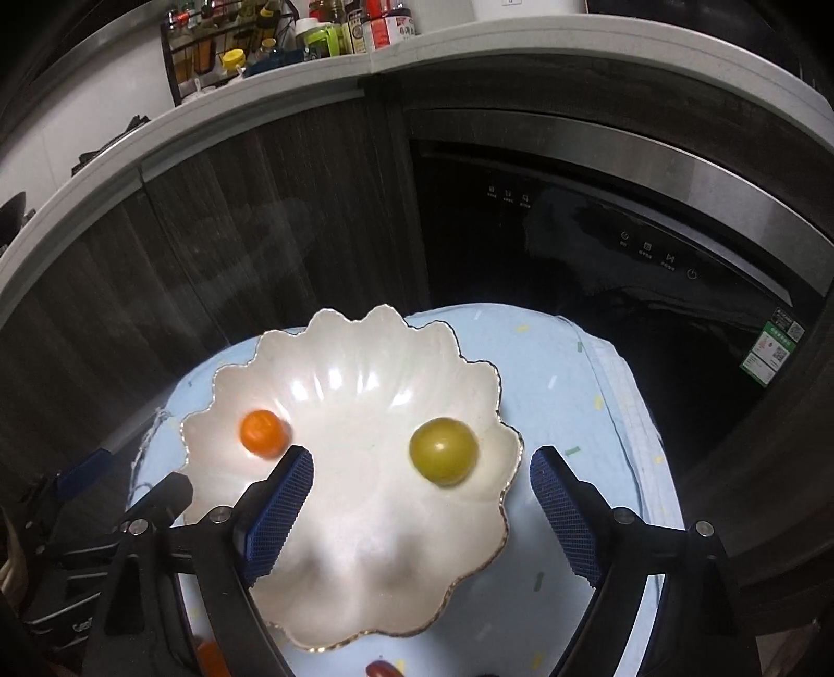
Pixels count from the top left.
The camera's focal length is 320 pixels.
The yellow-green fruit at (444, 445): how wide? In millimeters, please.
48 millimeters
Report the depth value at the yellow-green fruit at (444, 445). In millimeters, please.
212 millimeters
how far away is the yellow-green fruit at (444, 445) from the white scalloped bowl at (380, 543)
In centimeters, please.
9.3 centimeters
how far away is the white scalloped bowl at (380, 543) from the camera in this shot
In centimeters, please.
21.2 centimeters
